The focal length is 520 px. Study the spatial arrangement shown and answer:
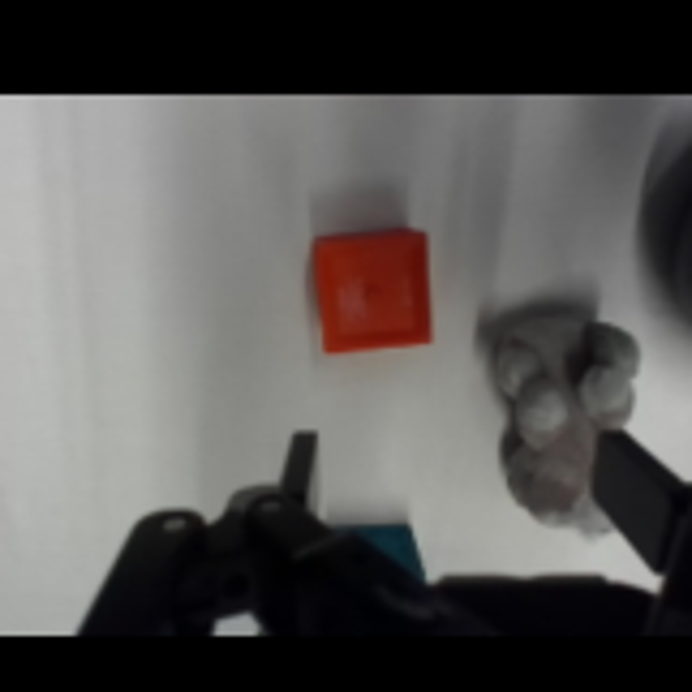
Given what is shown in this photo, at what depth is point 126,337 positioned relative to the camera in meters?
0.307

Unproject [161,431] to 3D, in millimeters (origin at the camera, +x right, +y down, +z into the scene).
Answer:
(-113, 53, 322)

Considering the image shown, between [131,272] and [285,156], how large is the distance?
0.108m

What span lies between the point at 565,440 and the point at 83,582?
31.9 cm

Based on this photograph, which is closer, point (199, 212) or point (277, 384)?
point (199, 212)

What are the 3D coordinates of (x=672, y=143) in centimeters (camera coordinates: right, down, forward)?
(18.2, -11.3, 28.8)

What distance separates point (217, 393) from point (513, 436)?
0.188m

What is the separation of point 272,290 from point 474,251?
0.118 m

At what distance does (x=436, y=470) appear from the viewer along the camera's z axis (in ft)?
1.091

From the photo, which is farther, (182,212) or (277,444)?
(277,444)

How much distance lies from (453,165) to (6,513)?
34.5 centimetres

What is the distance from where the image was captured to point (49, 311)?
302 millimetres

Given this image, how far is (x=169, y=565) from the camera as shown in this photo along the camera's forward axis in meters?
0.090

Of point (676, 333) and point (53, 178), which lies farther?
point (676, 333)

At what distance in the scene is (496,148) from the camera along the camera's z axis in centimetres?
28.7

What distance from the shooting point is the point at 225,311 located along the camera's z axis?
305 millimetres

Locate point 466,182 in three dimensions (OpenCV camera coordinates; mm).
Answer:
(67, -91, 291)

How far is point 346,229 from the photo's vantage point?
295 mm

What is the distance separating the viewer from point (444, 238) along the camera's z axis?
11.73 inches

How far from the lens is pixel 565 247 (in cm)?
30.0

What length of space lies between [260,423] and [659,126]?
0.934 feet
